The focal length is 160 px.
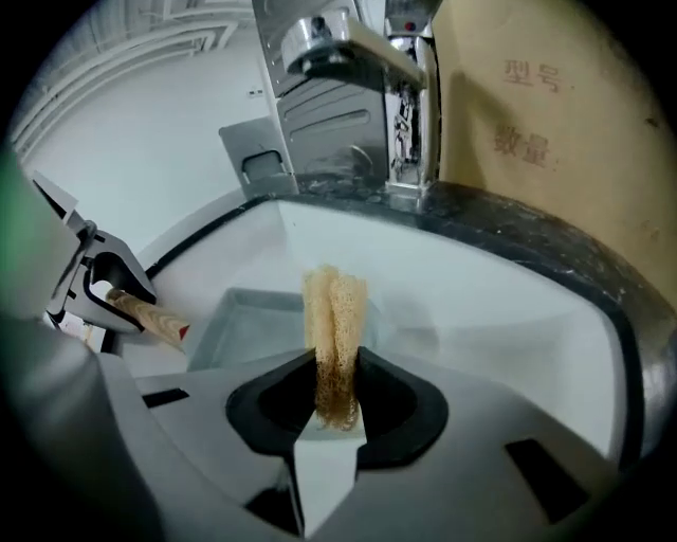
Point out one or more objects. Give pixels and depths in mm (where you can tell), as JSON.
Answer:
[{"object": "chrome tap", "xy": [350, 54]}, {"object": "cardboard box", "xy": [540, 127]}, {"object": "wooden handle", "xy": [149, 315]}, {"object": "folded yellow sponge", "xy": [334, 340], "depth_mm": 92}, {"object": "rectangular grey-green pan", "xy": [249, 322], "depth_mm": 196}]

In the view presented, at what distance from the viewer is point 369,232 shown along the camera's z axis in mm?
159

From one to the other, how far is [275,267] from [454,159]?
306 millimetres

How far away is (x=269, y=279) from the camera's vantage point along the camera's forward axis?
0.246 metres

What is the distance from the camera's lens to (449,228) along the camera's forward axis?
100 mm

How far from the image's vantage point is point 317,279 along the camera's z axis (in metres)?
0.105

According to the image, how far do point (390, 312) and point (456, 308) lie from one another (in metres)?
0.082

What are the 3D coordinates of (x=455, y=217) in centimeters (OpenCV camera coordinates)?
(8.6, -3.9, 10.1)

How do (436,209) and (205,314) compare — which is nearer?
(436,209)

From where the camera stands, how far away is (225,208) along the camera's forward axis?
0.817 ft

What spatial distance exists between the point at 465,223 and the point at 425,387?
4.17 inches

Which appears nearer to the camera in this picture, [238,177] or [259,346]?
[259,346]

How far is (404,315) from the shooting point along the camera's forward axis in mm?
179

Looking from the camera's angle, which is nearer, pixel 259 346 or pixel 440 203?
pixel 440 203

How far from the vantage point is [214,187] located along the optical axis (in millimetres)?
1382

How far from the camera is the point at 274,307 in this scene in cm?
21.7

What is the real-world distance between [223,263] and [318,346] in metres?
0.228

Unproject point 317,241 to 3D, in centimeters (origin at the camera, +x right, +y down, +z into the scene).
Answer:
(-3.3, -4.1, 23.3)
